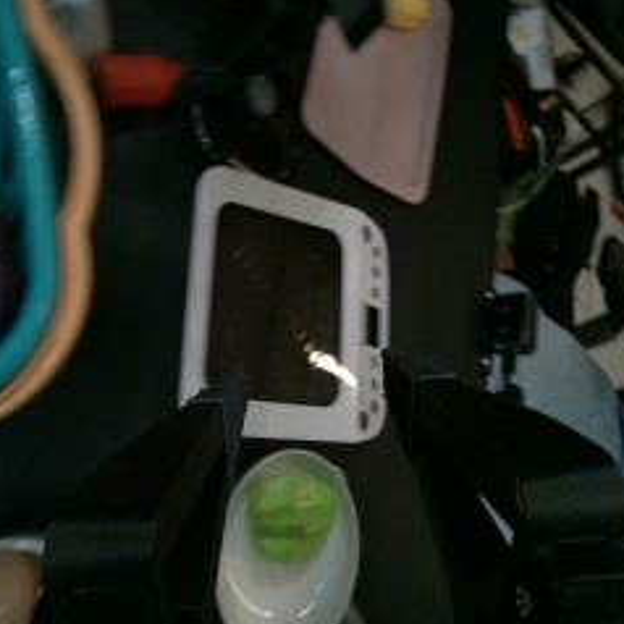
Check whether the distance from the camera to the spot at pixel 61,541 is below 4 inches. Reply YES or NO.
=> YES
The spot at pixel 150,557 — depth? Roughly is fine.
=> 3 inches
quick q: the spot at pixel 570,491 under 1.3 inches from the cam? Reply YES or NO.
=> NO
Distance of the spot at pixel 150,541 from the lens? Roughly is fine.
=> 3 inches
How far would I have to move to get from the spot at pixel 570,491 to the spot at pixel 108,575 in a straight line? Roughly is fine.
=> 3 inches
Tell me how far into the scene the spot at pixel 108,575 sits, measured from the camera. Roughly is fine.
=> 3 inches
